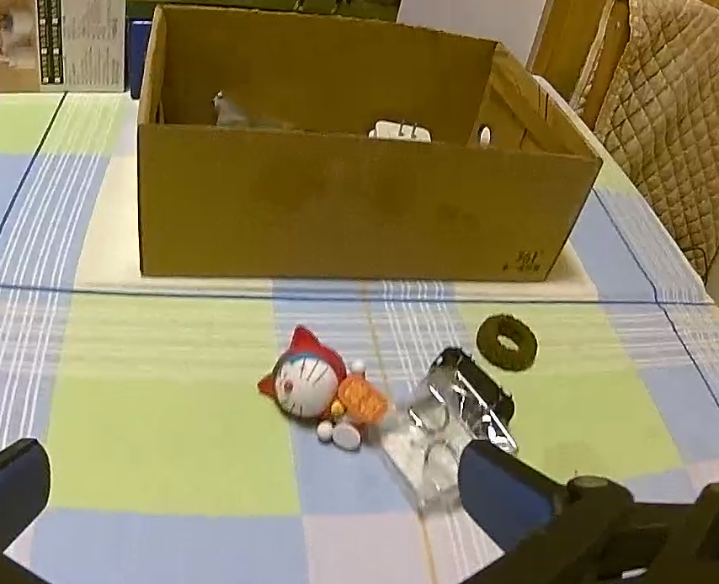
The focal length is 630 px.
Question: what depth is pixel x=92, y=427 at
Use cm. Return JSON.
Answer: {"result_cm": 34.3}

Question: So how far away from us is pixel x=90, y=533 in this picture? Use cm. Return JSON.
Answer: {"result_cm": 29.5}

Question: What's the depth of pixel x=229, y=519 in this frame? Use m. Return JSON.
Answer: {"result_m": 0.323}

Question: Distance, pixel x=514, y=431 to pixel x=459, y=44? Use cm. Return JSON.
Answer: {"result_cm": 36.9}

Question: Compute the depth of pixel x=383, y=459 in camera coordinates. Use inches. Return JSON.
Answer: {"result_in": 14.8}

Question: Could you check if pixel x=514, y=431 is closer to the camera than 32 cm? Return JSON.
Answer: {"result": false}

